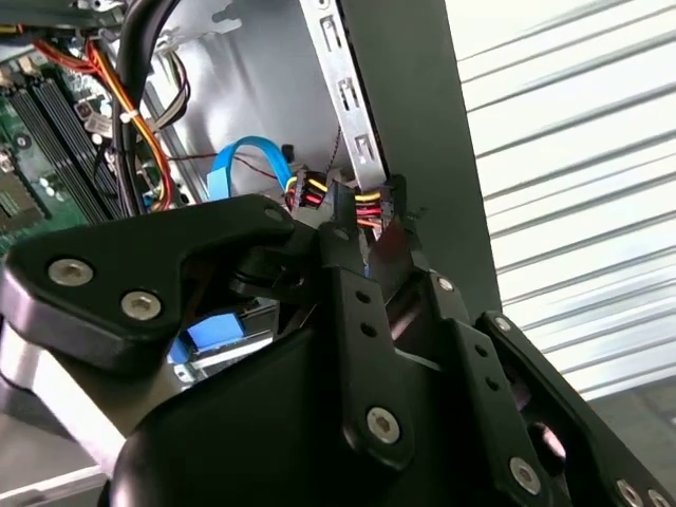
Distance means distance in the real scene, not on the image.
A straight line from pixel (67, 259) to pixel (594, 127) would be 39.6 centimeters long.
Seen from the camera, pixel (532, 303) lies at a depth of 42.5 centimeters.
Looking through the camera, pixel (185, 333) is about 21.8 centimeters away.
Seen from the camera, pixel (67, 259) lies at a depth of 6.8 centimeters.
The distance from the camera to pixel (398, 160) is 17.0 centimeters.
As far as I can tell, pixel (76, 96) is 29.1 centimeters from the camera.
